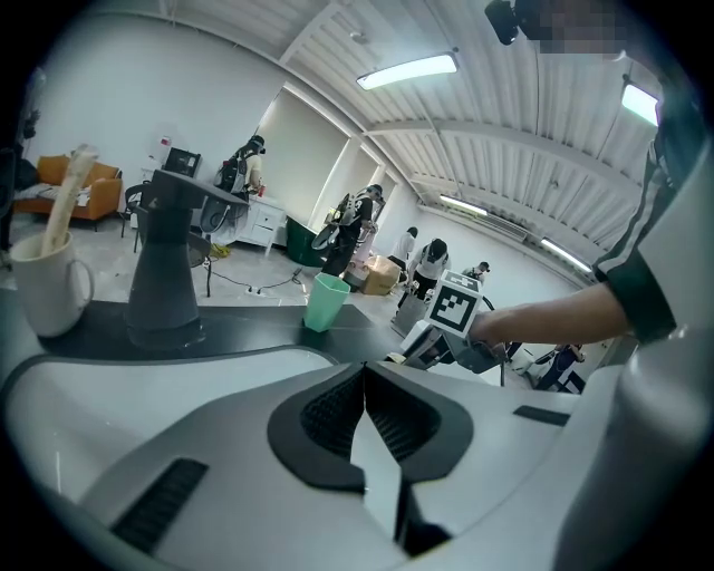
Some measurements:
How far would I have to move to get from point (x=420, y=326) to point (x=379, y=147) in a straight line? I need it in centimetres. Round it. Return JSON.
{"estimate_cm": 350}
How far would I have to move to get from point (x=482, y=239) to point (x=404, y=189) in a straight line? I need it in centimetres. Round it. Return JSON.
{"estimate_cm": 250}
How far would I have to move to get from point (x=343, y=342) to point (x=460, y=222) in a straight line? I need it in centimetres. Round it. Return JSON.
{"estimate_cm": 507}
